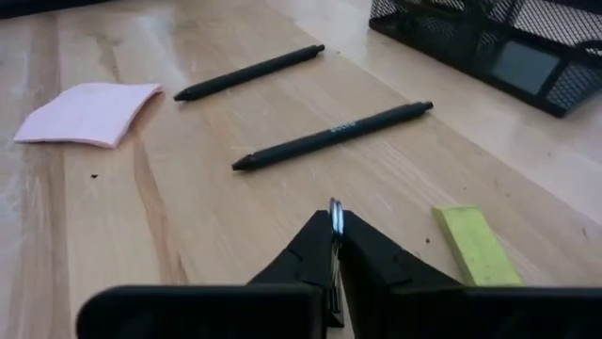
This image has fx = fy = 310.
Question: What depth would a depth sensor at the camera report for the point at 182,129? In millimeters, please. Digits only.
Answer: 213

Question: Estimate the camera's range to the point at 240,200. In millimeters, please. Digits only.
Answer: 168

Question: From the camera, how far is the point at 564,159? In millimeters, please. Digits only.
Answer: 184

